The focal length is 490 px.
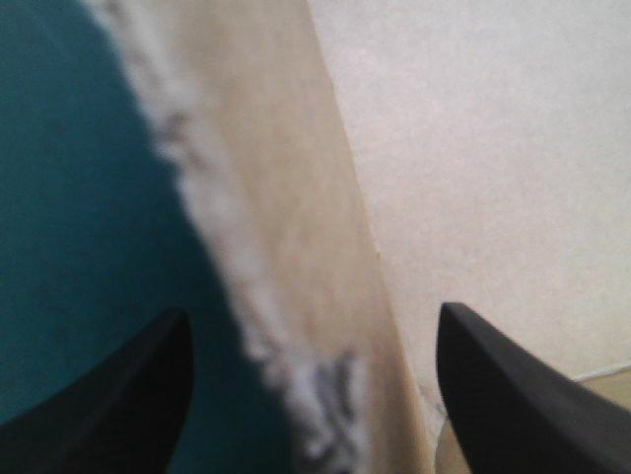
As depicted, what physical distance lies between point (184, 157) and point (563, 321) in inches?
5.38

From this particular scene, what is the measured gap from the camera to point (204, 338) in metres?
0.153

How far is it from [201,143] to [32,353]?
83 mm

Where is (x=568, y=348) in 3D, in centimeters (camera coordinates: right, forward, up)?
(9.0, 17.2, -4.7)

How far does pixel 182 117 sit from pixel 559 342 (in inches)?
5.73

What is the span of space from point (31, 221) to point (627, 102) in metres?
0.179

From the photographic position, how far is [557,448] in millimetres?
63

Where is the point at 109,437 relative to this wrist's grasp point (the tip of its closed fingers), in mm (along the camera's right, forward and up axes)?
(-30, -50, 0)

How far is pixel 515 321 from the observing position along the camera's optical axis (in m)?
0.166

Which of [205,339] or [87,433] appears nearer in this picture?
[87,433]

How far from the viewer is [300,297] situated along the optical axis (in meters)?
0.152

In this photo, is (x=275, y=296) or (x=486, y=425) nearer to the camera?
(x=486, y=425)

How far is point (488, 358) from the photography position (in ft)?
0.293

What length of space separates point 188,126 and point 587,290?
14.0 cm

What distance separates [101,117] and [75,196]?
0.024 metres

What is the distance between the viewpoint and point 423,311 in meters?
0.161

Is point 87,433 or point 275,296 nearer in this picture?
point 87,433

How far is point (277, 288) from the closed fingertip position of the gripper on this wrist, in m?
0.035

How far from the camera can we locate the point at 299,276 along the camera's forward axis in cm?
15.2

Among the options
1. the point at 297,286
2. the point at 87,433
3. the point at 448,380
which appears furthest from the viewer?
the point at 297,286

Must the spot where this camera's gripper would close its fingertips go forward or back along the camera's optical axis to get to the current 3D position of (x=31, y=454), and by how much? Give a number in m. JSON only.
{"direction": "back", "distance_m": 0.058}

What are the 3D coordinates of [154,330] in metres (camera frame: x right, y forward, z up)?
(-0.033, 0.102, -0.024)

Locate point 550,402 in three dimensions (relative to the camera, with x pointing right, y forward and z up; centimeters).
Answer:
(3.7, 7.6, -2.9)

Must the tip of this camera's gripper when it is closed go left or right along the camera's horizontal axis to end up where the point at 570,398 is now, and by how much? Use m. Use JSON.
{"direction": "right", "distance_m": 0.039}

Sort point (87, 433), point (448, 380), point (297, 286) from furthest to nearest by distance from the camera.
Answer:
point (297, 286), point (448, 380), point (87, 433)

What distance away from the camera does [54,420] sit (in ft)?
0.234

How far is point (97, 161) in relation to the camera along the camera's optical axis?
139 millimetres
